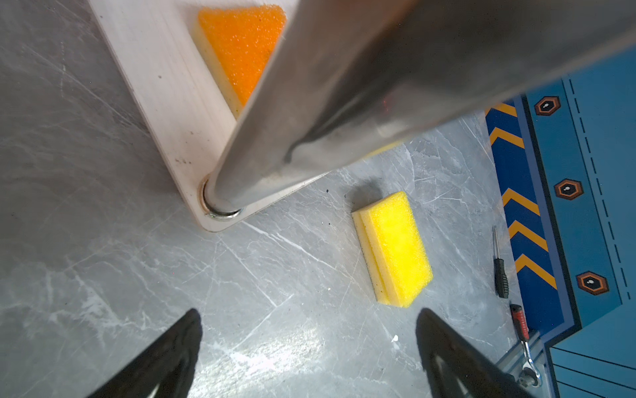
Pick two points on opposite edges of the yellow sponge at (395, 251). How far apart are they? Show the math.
Actual size ≈ 7.8 cm
Opposite edges: (366, 261), (422, 243)
Apparent size = √((422 − 366)² + (261 − 243)²) = 59 px
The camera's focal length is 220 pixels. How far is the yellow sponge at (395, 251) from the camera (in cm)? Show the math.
Depth = focal length × actual size / apparent size = 220 × 7.8 / 59 = 29.1 cm
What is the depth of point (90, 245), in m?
0.158
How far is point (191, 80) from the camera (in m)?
0.149
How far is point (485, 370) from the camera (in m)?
0.064
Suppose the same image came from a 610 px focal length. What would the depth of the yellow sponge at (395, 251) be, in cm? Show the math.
Depth = focal length × actual size / apparent size = 610 × 7.8 / 59 = 80.6 cm
